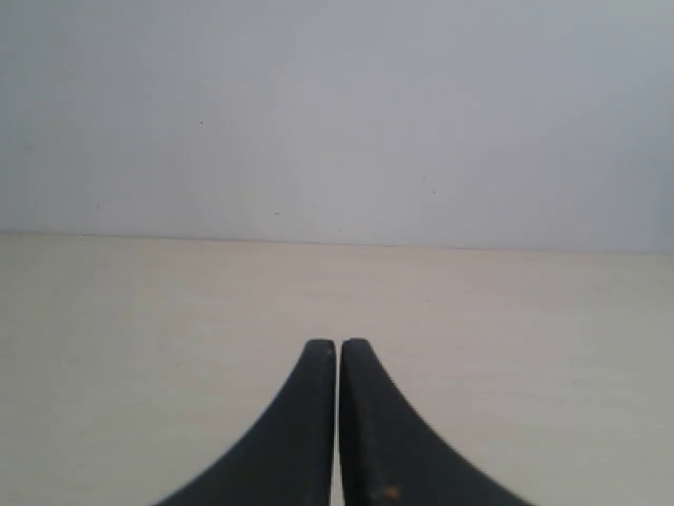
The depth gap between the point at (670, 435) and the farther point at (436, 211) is 272 mm.
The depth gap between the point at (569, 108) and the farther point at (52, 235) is 99 mm.
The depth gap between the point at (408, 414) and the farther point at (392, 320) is 448 mm.
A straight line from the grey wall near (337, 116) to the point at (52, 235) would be 418 mm long.
